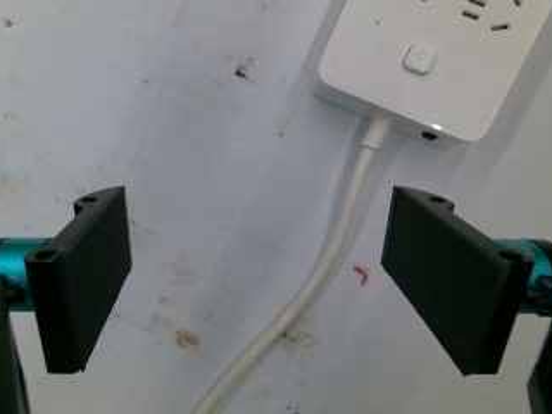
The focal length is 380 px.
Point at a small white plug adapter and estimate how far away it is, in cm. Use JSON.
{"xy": [423, 57], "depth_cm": 17.4}
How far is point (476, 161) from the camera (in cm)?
20.1
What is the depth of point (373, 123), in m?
0.192
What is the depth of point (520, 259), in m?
0.070
